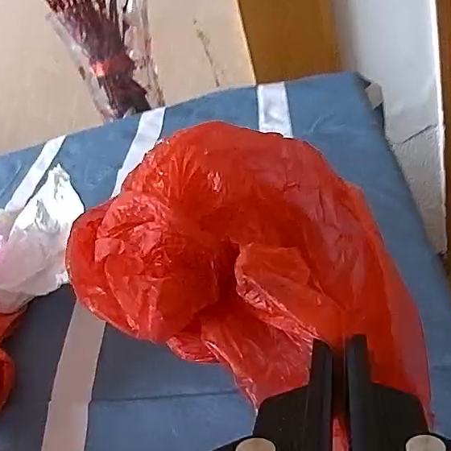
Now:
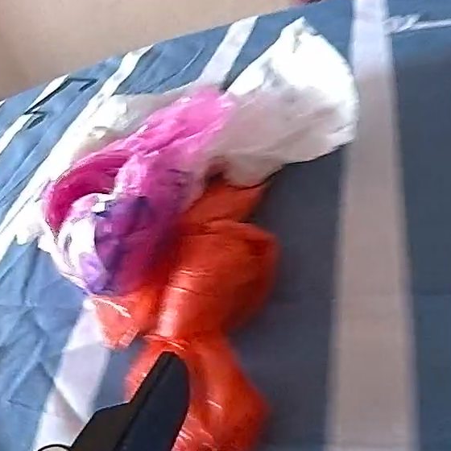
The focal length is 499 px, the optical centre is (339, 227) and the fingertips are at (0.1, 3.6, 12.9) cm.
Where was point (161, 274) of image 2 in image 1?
out of view
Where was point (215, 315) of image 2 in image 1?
out of view
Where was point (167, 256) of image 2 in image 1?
out of view
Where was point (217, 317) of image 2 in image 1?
out of view
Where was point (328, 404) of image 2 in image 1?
out of view
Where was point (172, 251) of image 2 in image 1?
out of view
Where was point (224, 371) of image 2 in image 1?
out of view
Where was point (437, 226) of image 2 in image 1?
[122, 348]
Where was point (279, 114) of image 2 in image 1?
[35, 253]
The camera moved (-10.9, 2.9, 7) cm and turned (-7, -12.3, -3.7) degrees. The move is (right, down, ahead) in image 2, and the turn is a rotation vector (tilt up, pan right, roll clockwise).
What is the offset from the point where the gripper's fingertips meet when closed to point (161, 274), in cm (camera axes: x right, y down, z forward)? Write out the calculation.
Same point in image 1: out of view, so can't triangulate
Depth ≈ 18.4 cm
Right of the camera ≈ -6.9 cm
Down from the camera ≈ 1.8 cm
Offset = (right, down, depth) - fingertips = (-6.9, 1.8, 18.4) - (0.1, 3.6, 12.9) = (-7.0, -1.8, 5.5) cm
Would the fingertips close on that exact spot? no
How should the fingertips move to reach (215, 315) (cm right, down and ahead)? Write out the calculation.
Same point in image 1: out of view, so can't triangulate
Depth ≈ 17.5 cm
Right of the camera ≈ -4.5 cm
Down from the camera ≈ 3.2 cm
Offset = (right, down, depth) - fingertips = (-4.5, 3.2, 17.5) - (0.1, 3.6, 12.9) = (-4.6, -0.4, 4.6) cm
Would the fingertips close on that exact spot? no
